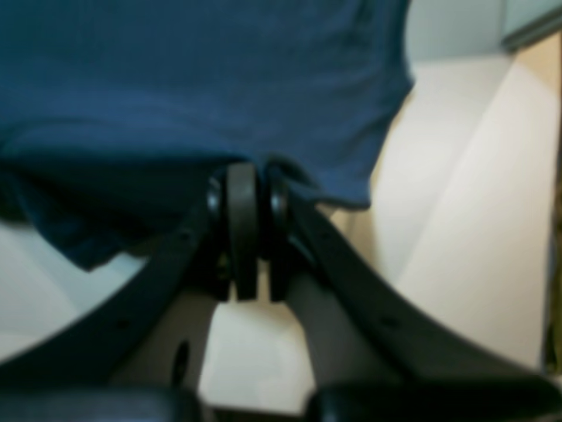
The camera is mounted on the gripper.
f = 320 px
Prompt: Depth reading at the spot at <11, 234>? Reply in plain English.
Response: The spot at <11, 234> has a depth from the camera of 173 millimetres.

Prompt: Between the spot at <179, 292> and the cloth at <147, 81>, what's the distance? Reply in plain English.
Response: The spot at <179, 292> and the cloth at <147, 81> sit about 184 millimetres from each other.

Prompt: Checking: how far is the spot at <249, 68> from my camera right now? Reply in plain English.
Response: Looking through the camera, the spot at <249, 68> is about 233 millimetres away.

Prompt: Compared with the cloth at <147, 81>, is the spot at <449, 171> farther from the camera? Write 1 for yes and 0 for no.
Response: 1

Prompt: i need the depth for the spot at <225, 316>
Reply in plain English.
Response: The distance from the camera to the spot at <225, 316> is 217 millimetres.

